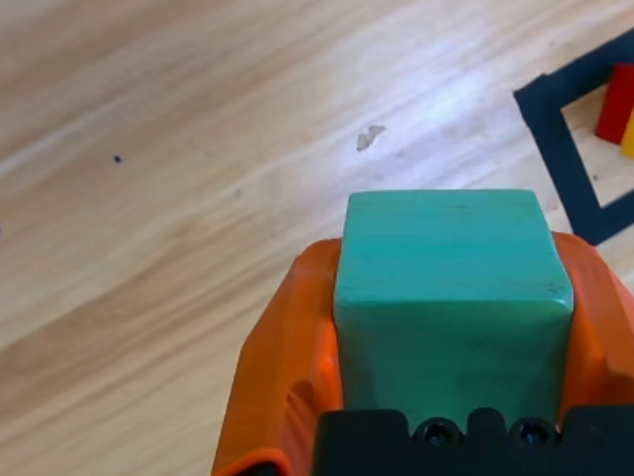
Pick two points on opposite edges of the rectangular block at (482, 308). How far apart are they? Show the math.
Real span ≈ 4.1 cm
Endpoints: (335, 310), (572, 307)
Apparent span = √((572 − 335)² + (310 − 307)²) = 237 px
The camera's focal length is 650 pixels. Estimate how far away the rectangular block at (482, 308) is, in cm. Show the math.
Distance = focal length × real span / apparent span = 650 × 4.1 / 237 = 11.2 cm
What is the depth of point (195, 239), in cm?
32.5
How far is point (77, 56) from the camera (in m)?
0.291
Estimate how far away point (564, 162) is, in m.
0.351
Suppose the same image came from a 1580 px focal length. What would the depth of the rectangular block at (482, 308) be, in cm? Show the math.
Distance = focal length × real span / apparent span = 1580 × 4.1 / 237 = 27.3 cm
